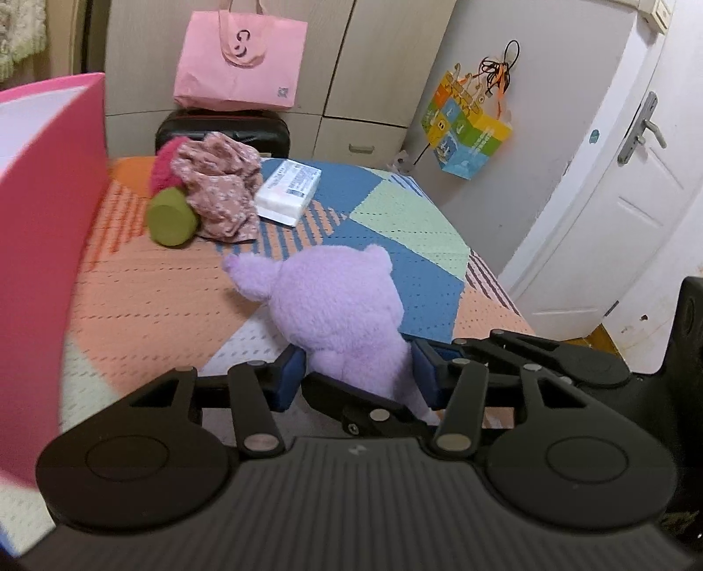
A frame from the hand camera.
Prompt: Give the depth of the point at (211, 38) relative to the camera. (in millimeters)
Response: Approx. 600 mm

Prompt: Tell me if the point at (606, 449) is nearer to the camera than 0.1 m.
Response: Yep

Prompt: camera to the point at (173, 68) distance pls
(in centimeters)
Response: Approx. 67.0 cm

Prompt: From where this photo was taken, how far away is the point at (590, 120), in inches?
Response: Approx. 19.9 in

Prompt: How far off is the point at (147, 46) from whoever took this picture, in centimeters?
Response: Approx. 58.7 cm

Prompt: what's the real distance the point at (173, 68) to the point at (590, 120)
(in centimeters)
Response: Approx. 103.8 cm

